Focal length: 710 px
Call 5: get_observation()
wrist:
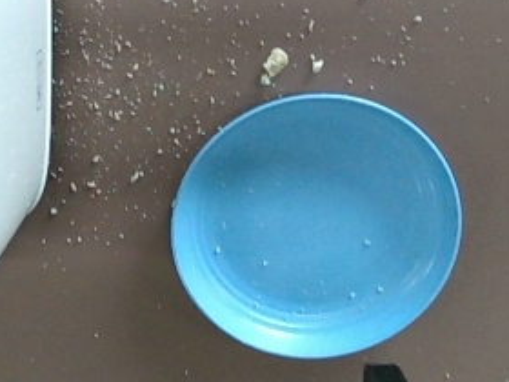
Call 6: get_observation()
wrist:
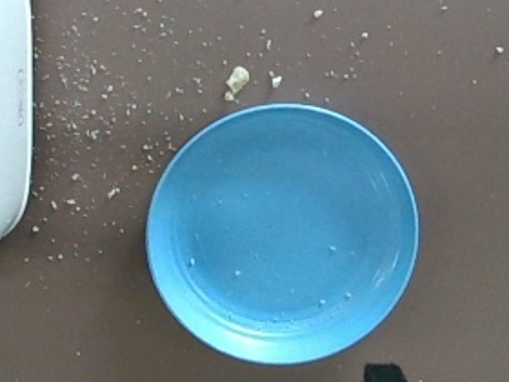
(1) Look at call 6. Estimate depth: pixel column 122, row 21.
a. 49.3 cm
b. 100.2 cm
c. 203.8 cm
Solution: a.
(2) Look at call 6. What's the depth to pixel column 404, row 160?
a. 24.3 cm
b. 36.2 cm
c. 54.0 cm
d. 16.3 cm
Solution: c.
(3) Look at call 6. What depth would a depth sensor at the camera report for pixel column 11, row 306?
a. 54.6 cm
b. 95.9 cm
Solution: a.
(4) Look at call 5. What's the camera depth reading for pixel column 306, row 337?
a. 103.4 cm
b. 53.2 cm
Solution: b.
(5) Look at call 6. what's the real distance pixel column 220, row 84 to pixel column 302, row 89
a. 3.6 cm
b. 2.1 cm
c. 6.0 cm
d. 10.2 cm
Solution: c.
